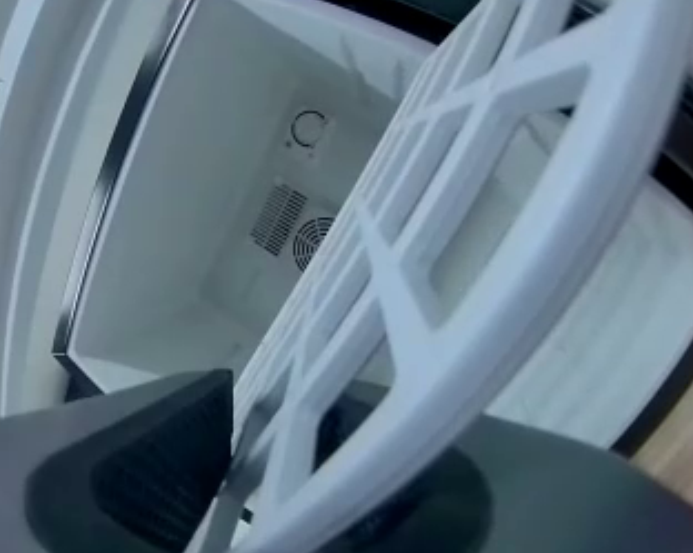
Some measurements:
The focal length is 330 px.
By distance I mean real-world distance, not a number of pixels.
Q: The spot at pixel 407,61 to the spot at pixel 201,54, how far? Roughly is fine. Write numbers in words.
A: Fifteen centimetres.
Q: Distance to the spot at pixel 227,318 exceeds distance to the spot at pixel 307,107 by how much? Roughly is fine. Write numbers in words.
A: Nine centimetres.
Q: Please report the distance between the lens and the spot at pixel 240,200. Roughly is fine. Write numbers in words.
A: Forty-one centimetres.
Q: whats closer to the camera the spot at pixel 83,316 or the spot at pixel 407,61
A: The spot at pixel 407,61.
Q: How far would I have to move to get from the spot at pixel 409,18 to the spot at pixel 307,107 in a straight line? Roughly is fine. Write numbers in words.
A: Twenty-three centimetres.
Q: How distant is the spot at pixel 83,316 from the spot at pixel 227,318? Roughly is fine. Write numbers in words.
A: Twenty-two centimetres.
